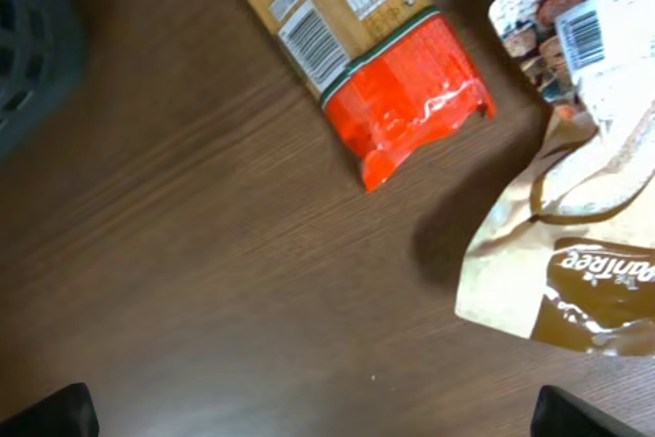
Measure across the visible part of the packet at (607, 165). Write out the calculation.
True size ≈ 16.1 cm
Opposite edges: (603, 354), (611, 51)
Size in the image = √((611 - 603)² + (354 - 51)²) = 303 px
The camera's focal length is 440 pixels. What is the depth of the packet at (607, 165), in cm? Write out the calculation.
Depth = focal length × true size / size in the image = 440 × 16.1 / 303 = 23.4 cm
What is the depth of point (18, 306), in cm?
40.1
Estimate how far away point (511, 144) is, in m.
0.27
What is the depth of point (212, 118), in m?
0.31
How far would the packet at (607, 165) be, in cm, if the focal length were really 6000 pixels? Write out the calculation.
Depth = focal length × true size / size in the image = 6000 × 16.1 / 303 = 318.8 cm
